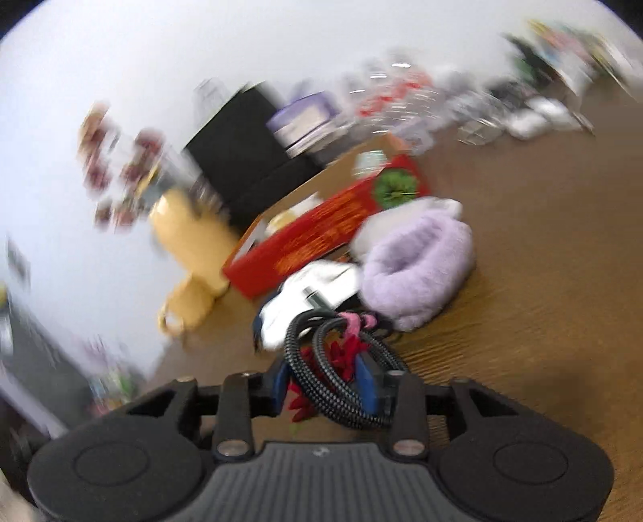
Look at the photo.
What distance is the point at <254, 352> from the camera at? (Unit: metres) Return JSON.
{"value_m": 0.338}
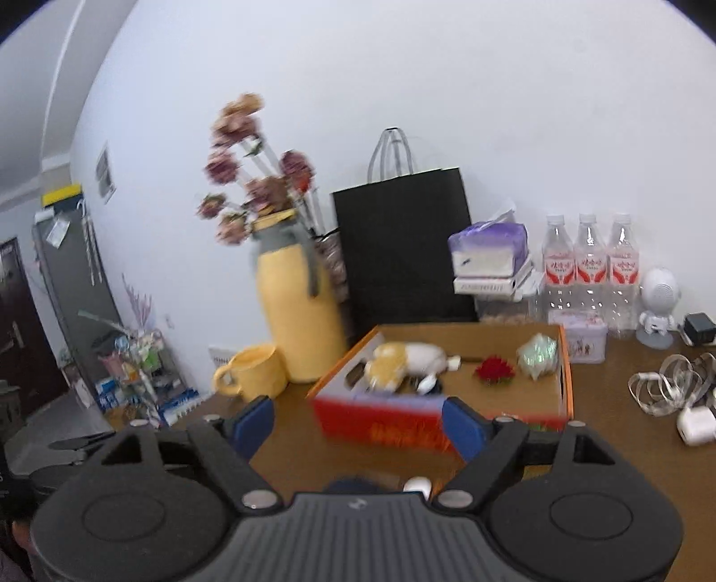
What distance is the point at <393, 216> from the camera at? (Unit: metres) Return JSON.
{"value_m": 0.565}
